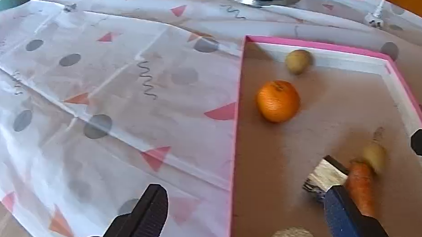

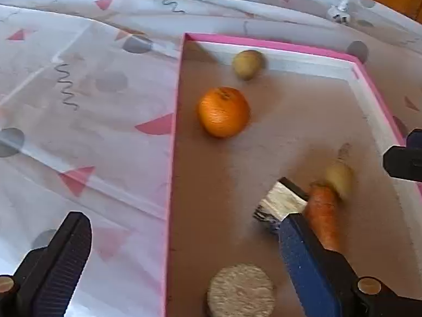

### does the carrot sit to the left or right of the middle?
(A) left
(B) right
B

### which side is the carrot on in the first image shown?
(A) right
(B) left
A

